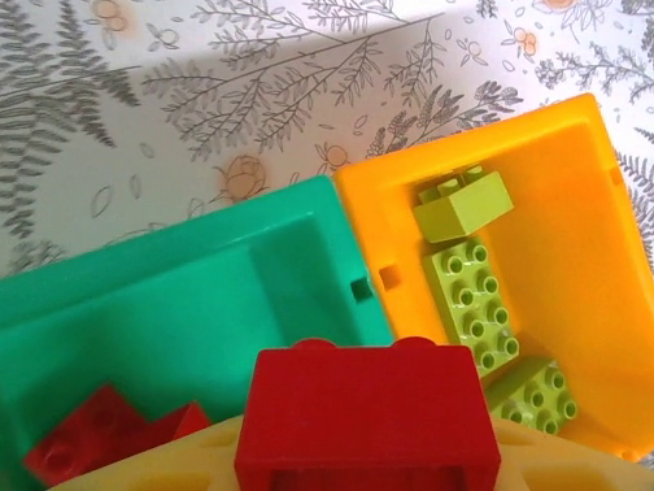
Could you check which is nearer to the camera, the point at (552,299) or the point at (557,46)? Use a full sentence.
Of the point at (552,299) and the point at (557,46), the one in front from the camera's view is the point at (552,299).
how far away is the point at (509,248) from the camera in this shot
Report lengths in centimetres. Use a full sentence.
The range from the camera to the point at (509,248) is 24.8cm.
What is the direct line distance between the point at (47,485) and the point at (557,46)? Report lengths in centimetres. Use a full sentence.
The distance separating the point at (47,485) and the point at (557,46) is roughly 33.1cm.
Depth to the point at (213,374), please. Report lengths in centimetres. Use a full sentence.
Relative to the camera, the point at (213,374) sits at a depth of 20.2cm.
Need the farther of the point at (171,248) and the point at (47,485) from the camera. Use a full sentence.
Ranking the point at (171,248) and the point at (47,485) by depth, the farther comes out as the point at (47,485).
